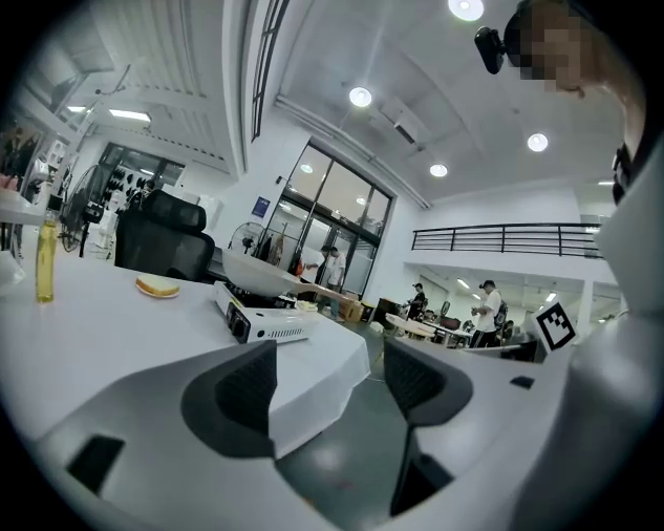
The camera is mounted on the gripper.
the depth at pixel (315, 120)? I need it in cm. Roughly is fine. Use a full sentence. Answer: From the lens, pixel (315, 120) is about 336 cm away.
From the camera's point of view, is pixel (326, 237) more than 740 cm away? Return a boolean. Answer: False
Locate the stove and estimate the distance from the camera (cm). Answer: (264, 324), 38 cm
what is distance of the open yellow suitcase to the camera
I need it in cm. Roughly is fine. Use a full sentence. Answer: I can't tell, because I don't see any open yellow suitcase.
